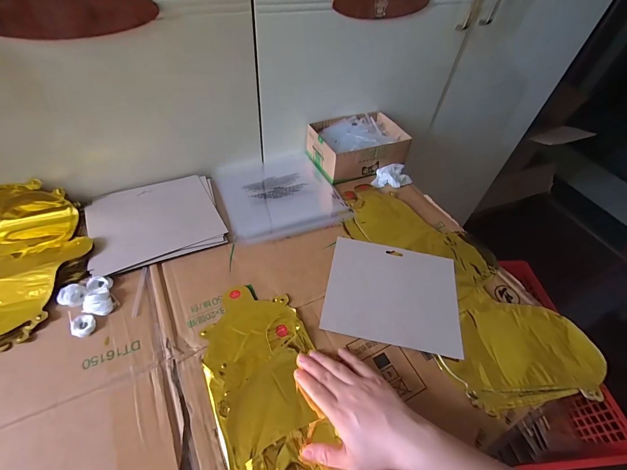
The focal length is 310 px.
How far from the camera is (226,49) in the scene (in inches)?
26.64

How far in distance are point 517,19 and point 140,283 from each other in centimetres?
138.9

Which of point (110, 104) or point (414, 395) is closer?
point (414, 395)

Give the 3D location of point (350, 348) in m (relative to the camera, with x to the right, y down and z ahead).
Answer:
(0.048, 0.151, 0.407)

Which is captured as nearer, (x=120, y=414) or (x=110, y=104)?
(x=120, y=414)

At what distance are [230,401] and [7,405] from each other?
240mm

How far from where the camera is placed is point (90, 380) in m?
0.360

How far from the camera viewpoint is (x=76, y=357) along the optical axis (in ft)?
1.227

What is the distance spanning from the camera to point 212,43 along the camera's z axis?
2.172 ft

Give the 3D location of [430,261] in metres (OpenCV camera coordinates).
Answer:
(0.189, 0.042, 0.496)

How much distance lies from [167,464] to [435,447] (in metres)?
0.269

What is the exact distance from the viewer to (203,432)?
1.112 feet

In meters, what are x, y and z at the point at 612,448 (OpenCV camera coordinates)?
(0.636, 0.454, 0.656)

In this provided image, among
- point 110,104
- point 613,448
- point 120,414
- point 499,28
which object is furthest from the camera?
point 499,28

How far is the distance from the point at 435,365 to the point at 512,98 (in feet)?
3.889

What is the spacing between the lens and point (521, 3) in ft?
3.364

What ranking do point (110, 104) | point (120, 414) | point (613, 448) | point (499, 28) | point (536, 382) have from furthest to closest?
1. point (499, 28)
2. point (613, 448)
3. point (110, 104)
4. point (536, 382)
5. point (120, 414)

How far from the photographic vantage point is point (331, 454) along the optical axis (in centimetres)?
31.9

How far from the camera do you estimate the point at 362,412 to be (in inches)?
12.92

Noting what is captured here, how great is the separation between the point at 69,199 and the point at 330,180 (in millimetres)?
459

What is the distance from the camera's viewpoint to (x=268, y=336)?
39.9 centimetres

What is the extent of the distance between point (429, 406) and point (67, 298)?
0.493m

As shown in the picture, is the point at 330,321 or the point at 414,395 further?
the point at 330,321
